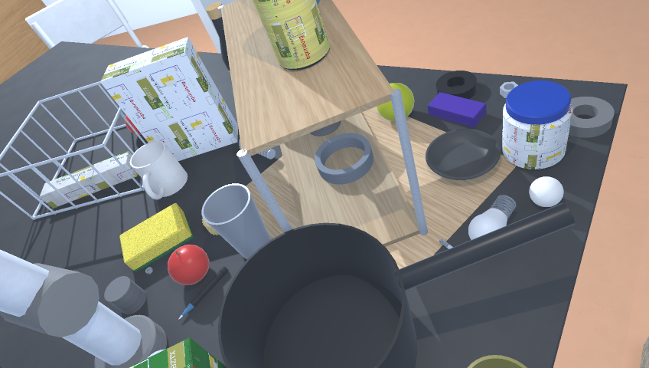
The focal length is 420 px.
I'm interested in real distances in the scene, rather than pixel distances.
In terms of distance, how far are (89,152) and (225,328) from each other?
74.6 centimetres

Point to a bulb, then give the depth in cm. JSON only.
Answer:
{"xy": [492, 217], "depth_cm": 52.3}

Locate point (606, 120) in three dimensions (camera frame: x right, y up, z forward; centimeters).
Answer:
(40.2, 9.0, 60.1)

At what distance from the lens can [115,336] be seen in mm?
521

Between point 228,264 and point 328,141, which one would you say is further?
point 328,141

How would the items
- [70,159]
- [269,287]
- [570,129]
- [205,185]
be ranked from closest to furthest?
1. [269,287]
2. [570,129]
3. [205,185]
4. [70,159]

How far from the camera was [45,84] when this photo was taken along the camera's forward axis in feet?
4.527

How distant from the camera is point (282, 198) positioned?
71.2cm

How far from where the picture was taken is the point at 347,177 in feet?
2.197

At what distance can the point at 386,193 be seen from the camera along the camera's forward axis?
642 mm

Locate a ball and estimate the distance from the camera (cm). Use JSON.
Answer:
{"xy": [546, 192], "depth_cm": 53.3}

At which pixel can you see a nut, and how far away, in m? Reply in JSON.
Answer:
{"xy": [507, 88], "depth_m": 0.727}

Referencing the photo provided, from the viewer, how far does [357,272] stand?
560 mm

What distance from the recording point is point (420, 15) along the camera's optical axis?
2.702m

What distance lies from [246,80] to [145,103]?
1.112ft

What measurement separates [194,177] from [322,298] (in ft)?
1.307

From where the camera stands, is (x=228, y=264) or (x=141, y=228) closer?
(x=228, y=264)

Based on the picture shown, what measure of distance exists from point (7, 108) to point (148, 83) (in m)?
0.919

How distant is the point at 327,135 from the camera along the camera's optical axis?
2.544 feet

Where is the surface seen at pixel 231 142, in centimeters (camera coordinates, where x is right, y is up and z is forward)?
(-18.9, 8.3, 85.6)
